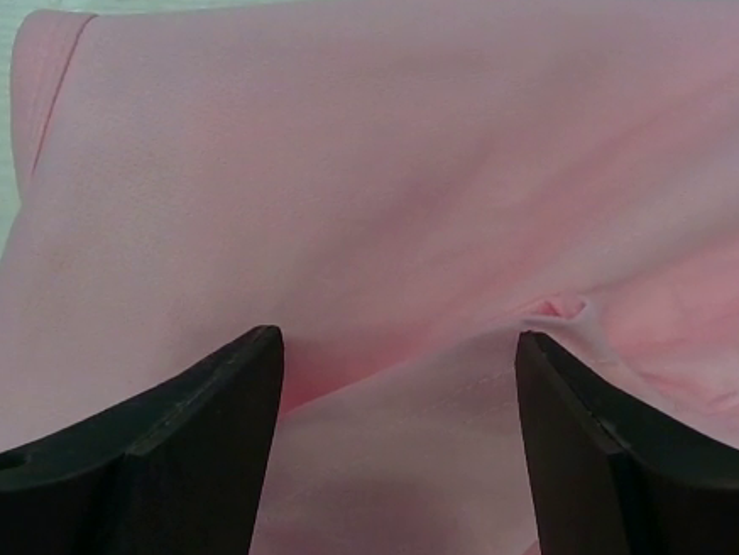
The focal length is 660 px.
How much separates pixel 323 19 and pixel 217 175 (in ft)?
0.156

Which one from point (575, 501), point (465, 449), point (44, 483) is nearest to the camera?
point (44, 483)

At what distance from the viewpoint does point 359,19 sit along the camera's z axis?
166 millimetres

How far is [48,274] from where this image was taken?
0.162 m

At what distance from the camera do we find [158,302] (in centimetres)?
16.2

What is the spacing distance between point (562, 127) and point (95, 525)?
0.141 m

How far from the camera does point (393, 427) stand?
0.162 meters

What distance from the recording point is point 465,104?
166 millimetres

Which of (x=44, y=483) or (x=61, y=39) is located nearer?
(x=44, y=483)

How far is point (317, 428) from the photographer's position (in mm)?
162

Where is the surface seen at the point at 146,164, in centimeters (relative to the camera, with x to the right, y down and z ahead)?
(-5.3, -2.7, 16.2)

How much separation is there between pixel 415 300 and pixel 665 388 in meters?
0.070

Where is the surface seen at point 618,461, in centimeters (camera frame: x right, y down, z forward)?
(2.9, 2.1, 7.4)

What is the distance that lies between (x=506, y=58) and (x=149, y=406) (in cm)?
12.0

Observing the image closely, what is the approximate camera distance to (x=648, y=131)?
0.168m

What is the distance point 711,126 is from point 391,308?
0.096 meters

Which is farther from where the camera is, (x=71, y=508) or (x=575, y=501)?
(x=575, y=501)

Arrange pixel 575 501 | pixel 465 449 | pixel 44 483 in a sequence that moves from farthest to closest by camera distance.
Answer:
pixel 465 449 → pixel 575 501 → pixel 44 483

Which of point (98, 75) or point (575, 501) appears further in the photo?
point (98, 75)

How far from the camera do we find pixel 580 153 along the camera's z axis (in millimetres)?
169

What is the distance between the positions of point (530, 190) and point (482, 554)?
9.4 centimetres

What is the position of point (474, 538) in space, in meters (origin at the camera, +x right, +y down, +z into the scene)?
(0.027, 0.067, 0.167)

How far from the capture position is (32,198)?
0.163 meters
